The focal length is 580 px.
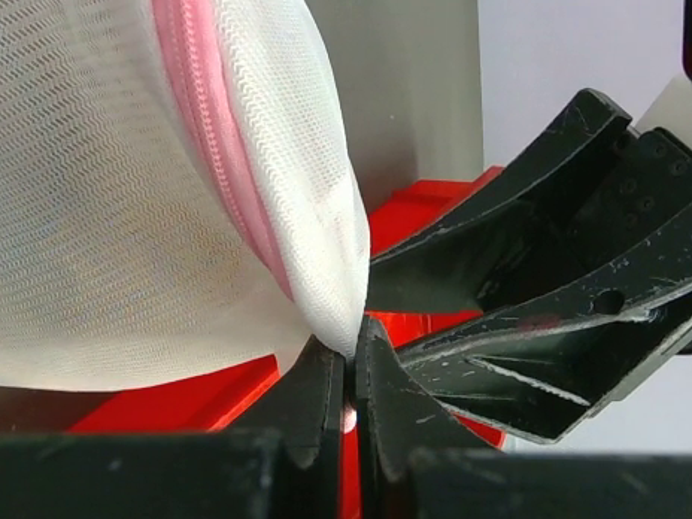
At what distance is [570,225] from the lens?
221 millimetres

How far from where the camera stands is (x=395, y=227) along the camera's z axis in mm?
404

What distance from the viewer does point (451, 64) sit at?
0.508 m

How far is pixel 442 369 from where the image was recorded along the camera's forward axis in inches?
7.30

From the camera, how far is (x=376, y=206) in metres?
0.447

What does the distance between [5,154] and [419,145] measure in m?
0.396

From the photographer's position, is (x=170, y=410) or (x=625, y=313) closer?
(x=625, y=313)

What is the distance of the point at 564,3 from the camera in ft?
1.797

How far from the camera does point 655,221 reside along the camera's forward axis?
0.633ft

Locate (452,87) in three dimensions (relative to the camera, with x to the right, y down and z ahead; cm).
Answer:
(9.5, -15.4, 51.9)

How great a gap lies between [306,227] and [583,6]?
1.764 ft

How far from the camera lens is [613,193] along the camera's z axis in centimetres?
20.8

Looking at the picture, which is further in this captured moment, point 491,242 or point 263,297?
point 491,242

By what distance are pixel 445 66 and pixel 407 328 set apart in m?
0.227

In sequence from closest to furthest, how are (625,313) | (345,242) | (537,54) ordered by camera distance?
(345,242), (625,313), (537,54)

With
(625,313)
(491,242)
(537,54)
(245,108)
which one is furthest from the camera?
(537,54)

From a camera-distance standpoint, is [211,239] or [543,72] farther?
[543,72]

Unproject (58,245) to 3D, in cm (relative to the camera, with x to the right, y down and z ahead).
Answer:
(-6.4, -0.3, 13.0)

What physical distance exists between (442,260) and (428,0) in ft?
1.033

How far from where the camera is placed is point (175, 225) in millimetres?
128

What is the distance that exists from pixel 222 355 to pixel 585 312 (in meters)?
0.106

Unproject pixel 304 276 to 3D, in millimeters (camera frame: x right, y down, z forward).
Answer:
(-8, 3, 112)

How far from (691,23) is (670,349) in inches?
4.18
